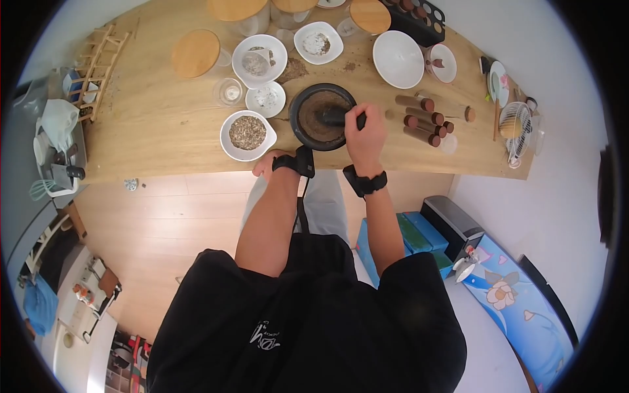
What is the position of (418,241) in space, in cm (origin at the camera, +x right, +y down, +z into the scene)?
(89.0, 35.8, 139.8)

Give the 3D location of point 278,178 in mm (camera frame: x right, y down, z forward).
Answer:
(-53, -34, 376)

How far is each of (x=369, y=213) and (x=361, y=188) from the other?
2.08 inches

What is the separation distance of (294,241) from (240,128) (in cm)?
29.3

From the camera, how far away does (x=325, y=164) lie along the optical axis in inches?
20.75

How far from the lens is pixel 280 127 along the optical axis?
0.452 metres

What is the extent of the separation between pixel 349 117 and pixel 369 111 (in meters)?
0.040

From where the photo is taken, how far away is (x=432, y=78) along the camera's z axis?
438 mm

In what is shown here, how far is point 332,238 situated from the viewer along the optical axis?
537 mm

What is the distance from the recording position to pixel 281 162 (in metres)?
0.416

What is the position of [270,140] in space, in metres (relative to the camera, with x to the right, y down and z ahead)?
(-0.077, -0.120, 0.418)

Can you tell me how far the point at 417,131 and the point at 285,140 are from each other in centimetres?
35.6

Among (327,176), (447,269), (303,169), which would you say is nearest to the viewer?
(303,169)

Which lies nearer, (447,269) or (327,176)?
(327,176)

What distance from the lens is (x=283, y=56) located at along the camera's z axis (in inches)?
13.43

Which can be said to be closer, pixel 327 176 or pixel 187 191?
pixel 327 176

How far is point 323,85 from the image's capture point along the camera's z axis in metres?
0.339

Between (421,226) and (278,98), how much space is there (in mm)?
1658

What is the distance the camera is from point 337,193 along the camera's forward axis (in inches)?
29.00

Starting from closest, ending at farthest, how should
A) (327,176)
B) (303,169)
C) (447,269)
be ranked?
(303,169) < (327,176) < (447,269)

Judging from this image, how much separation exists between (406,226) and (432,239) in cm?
29.2

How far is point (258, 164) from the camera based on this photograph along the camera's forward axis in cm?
47.1
